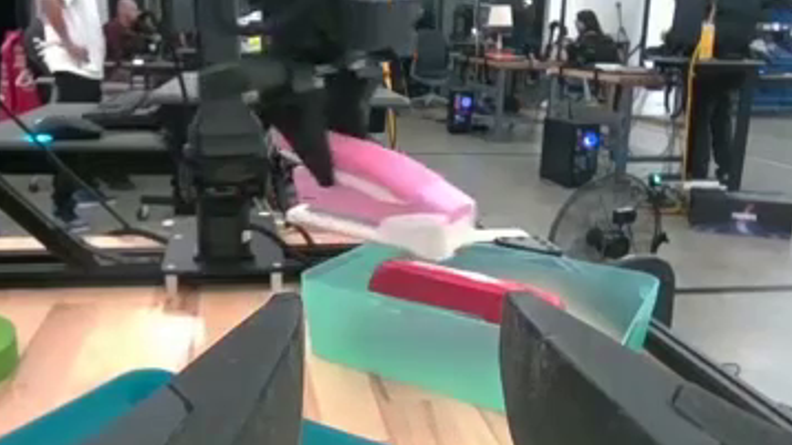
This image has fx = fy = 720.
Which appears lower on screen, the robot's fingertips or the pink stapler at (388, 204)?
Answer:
The robot's fingertips.
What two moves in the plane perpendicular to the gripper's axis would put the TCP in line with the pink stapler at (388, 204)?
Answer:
Right: 2.2 cm and down: 12.8 cm.
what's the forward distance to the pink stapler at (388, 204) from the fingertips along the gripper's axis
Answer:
Approx. 38.2 cm.
